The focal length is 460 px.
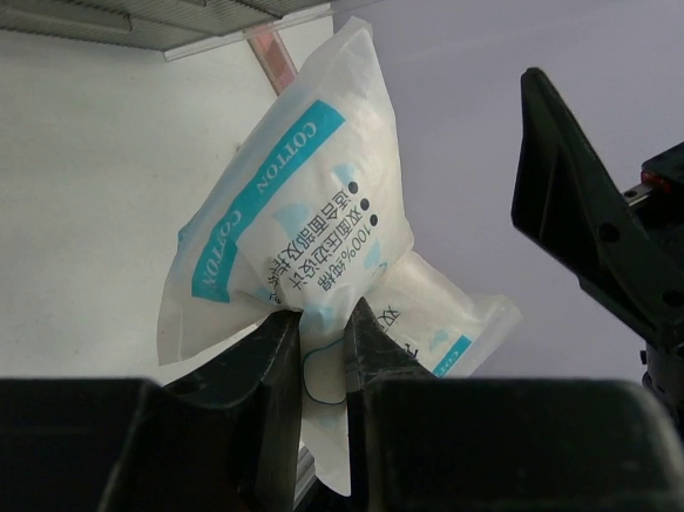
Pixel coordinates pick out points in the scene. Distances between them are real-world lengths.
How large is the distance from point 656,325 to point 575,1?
0.602 m

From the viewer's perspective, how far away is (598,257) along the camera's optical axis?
193 millimetres

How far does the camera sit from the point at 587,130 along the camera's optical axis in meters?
0.629

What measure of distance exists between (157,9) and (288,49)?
306 millimetres

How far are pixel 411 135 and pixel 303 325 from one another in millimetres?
644

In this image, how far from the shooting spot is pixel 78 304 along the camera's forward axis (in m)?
0.271

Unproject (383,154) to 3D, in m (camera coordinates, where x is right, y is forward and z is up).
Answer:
(0.011, 0.128, 0.028)

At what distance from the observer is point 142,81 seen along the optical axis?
1.070 ft

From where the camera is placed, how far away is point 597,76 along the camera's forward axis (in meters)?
0.612

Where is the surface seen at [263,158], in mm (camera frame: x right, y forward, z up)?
(-20, 118, 25)

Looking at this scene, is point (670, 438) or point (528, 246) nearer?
point (670, 438)

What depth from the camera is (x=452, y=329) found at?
6.51 inches

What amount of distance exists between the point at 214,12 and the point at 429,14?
1.671 ft

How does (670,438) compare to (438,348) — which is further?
(438,348)

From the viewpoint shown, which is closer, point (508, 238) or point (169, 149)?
point (169, 149)

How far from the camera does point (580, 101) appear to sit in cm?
62.5

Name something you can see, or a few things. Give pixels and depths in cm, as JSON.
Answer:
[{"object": "sachet packet", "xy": [306, 203], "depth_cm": 11.6}]

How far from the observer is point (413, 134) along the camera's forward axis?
716 mm
